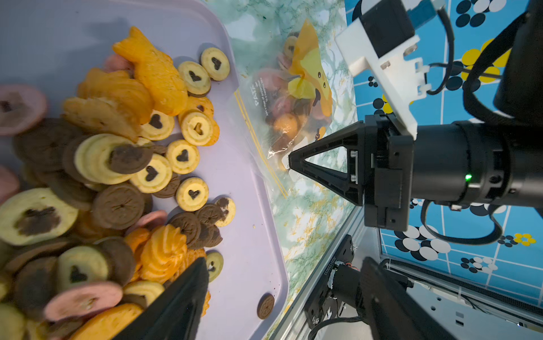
1. Could you work out how far sideways the hand needs to shift to line up with the tray seen at x=59, y=37?
[A] left: 15 centimeters [B] right: 15 centimeters
A
2. How much do I need to move up or down, in my own frame, to center the gripper on the ziploc bag seen at x=283, y=96?
[A] up: 5 centimeters [B] down: 5 centimeters
A
3. Quick check: fingertips to the ziploc bag seen at x=283, y=96, along the approach axis, how far?
[A] 34 centimeters [B] 19 centimeters
B
